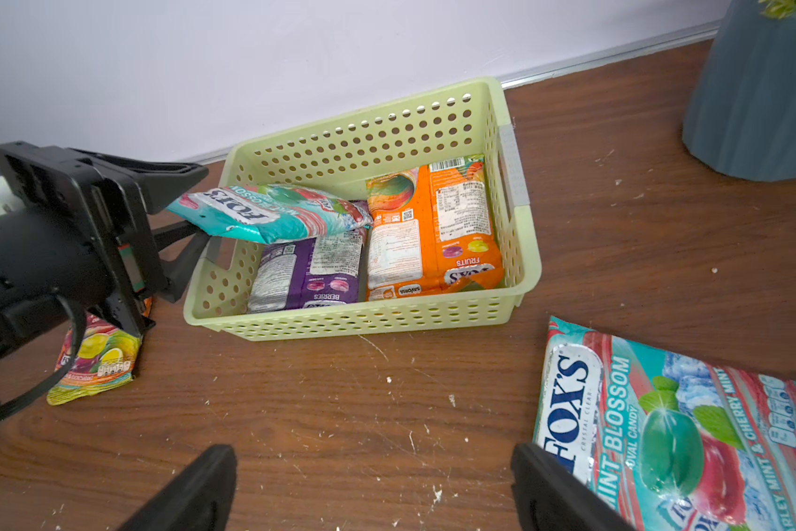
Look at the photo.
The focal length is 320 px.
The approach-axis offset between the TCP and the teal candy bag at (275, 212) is twenty-four centimetres.
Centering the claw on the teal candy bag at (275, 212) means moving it eight centimetres left and one centimetre up.
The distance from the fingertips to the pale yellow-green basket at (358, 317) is seventeen centimetres.
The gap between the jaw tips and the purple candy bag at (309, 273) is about twenty-four centimetres.
